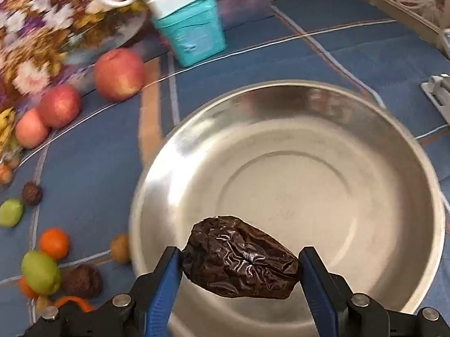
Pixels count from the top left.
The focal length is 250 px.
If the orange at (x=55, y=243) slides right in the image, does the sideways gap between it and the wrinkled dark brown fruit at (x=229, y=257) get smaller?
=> yes
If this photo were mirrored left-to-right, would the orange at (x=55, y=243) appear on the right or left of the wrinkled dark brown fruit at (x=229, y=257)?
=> right
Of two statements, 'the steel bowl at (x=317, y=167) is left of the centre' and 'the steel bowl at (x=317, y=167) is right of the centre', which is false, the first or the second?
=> the first
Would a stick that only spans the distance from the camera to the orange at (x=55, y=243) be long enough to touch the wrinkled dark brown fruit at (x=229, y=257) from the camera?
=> yes
